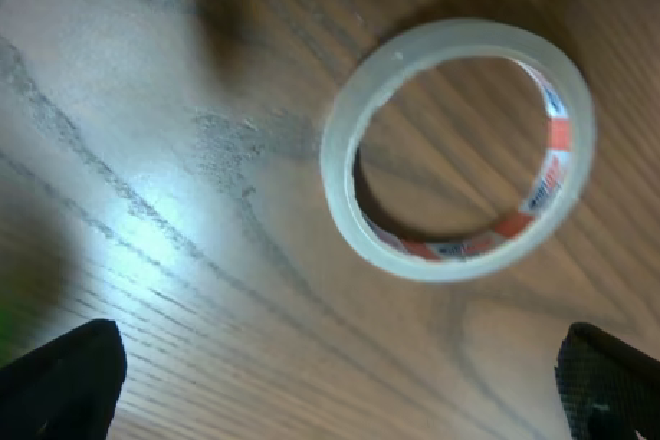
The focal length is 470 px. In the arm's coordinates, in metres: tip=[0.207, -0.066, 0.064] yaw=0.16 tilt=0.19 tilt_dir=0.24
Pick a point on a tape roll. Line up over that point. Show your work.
Tape roll: at (440, 42)
Spot straight below the gripper: (294, 186)
Gap right in the image ≈ 0.043 m
Gap up in the image ≈ 0.050 m
Image right, in the arm's axes = (cos(yaw), sin(yaw)) = (cos(0.16), sin(0.16)) = (0.987, 0.159)
Image up, in the arm's axes = (-sin(yaw), cos(yaw)) = (-0.159, 0.987)
Move = gap right × image right + gap up × image up = 0.043 × (0.987, 0.159) + 0.050 × (-0.159, 0.987) = (0.034, 0.056) m
Target = tip + move = (0.207, -0.066) + (0.034, 0.056) = (0.241, -0.010) m
Distance to move = √(0.034² + 0.056²) = 0.066 m
Lined up to begin with (within 0.02 m)? 0.066 ≥ 0.02, so no
